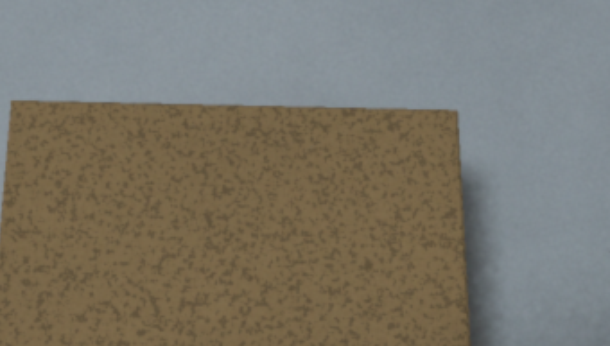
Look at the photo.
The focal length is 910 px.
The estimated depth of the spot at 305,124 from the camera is seven inches.
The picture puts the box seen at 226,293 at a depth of seven inches.
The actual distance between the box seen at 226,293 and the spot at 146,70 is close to four inches.
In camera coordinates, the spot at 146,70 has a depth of ten inches.
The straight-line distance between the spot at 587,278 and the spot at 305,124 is four inches.
